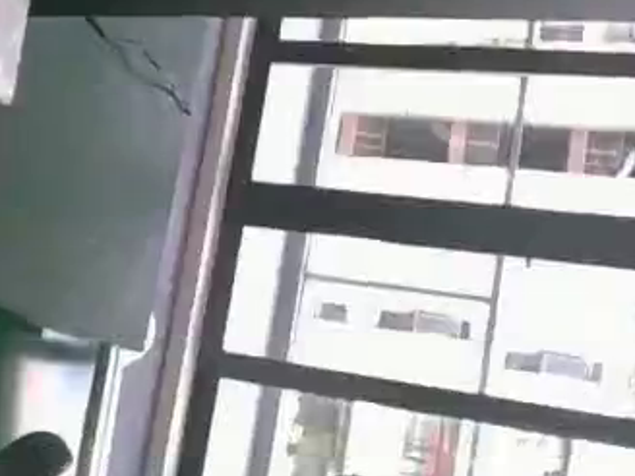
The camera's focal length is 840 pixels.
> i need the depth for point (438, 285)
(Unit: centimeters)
Approximately 295.9 cm.
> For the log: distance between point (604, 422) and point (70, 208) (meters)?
It comes to 2.305 m.
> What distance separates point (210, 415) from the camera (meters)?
Depth: 2.831 m.
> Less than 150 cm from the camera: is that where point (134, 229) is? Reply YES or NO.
YES
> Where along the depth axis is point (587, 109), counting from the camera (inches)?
Its depth is about 116.9 in.
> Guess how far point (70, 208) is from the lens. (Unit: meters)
Somewhere near 0.570 m.
